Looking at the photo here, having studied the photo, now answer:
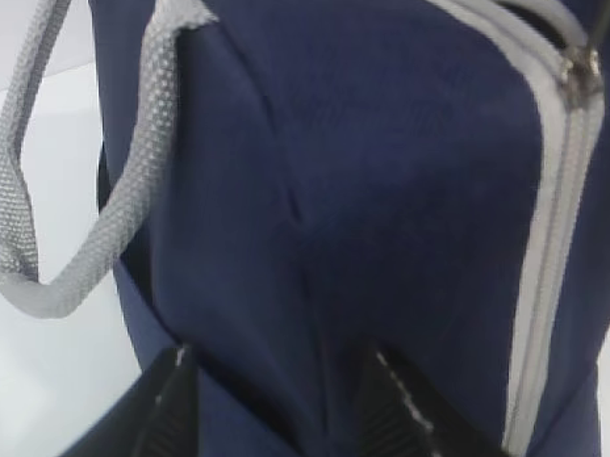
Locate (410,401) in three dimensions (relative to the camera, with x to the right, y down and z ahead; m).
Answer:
(0.015, 0.025, 0.095)

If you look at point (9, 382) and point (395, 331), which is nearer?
point (395, 331)

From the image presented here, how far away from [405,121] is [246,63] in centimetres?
2.9

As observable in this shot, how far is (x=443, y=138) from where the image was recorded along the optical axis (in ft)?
0.336

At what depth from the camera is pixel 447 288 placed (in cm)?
11.3

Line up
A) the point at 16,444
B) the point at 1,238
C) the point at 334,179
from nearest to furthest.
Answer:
1. the point at 334,179
2. the point at 1,238
3. the point at 16,444

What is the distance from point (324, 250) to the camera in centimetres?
10.4

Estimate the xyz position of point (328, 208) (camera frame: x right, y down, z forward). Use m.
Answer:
(0.004, -0.003, 0.101)

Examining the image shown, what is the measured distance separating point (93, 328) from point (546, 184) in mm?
291

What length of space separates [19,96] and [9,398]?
0.160 meters

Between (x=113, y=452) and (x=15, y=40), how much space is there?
49.0 centimetres

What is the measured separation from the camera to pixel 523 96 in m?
0.104

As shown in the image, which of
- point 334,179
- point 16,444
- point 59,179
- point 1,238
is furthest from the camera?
point 59,179

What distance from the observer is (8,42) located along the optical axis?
1.607ft

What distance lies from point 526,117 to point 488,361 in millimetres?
51

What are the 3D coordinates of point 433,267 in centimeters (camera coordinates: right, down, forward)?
(2.1, 0.6, 11.0)

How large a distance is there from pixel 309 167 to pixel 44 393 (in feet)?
0.884

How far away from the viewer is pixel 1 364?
0.329 m

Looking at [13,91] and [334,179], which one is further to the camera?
[13,91]

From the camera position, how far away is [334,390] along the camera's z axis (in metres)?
0.119

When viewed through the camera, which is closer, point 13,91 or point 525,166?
point 525,166

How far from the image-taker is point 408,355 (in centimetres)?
12.0

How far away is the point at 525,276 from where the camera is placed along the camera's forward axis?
0.118 metres
